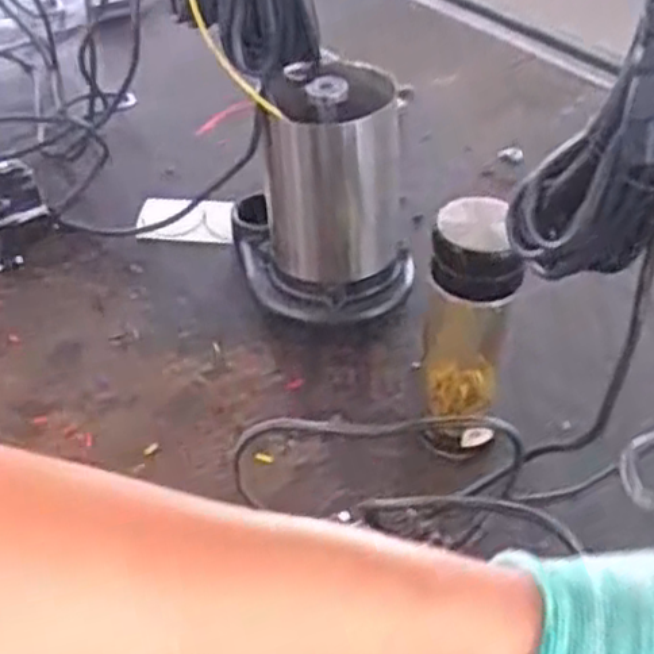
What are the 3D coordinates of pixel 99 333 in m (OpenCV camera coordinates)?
(-0.213, 0.006, 0.894)

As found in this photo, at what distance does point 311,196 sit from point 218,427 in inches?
8.54

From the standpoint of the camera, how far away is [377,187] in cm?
82.9

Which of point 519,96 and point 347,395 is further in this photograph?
point 519,96

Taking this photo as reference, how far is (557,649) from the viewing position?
32.1 cm

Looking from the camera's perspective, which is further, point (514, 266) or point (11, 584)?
point (514, 266)

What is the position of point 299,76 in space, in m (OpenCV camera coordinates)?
(-0.022, -0.199, 0.760)

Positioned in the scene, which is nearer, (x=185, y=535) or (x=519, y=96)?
(x=185, y=535)

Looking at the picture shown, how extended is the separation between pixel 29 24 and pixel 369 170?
0.696 m

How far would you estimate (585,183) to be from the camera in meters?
0.491

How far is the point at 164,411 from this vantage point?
2.655 feet

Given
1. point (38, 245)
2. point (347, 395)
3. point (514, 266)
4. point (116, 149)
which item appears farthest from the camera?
point (116, 149)

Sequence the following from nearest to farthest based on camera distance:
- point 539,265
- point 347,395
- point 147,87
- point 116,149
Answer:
point 539,265
point 347,395
point 116,149
point 147,87

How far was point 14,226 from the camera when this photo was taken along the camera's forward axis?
3.090 feet

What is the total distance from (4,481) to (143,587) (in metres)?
0.059

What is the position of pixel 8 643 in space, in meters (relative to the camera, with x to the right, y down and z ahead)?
(-0.107, 0.106, 0.320)

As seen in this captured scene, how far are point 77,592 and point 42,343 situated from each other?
0.588m

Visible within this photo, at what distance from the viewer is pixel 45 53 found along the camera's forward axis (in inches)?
52.60

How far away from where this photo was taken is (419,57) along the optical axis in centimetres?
152.6

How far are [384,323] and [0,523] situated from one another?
590mm

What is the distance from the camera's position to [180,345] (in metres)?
0.884

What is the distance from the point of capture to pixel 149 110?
3.813 feet

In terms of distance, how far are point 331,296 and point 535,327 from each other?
19.2 cm
